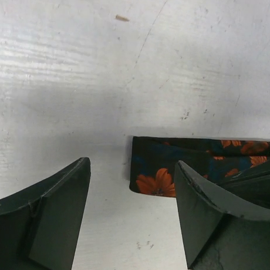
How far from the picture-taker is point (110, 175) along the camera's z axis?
22.6 centimetres

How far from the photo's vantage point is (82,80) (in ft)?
0.654

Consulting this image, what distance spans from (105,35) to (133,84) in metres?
0.048

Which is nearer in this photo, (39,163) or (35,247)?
(35,247)

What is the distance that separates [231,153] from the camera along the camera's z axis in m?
0.267

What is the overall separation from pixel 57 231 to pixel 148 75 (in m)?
0.165

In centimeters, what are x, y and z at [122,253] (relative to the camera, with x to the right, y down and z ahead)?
(-1.4, 12.9, 24.8)

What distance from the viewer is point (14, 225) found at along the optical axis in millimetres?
63

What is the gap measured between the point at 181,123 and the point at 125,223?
0.398ft

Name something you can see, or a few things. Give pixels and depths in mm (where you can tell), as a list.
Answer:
- table (70, 83): 196 mm
- dark flowered tie (163, 165)

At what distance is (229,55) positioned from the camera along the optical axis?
250 mm

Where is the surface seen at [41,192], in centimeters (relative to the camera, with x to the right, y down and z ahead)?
(-3.6, 2.2, 8.9)

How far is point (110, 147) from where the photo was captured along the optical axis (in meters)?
0.220

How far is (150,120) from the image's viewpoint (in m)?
0.230

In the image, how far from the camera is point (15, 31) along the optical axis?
0.175m

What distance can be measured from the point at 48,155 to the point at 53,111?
39mm

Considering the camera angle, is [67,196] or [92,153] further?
[92,153]

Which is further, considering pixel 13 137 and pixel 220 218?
pixel 13 137
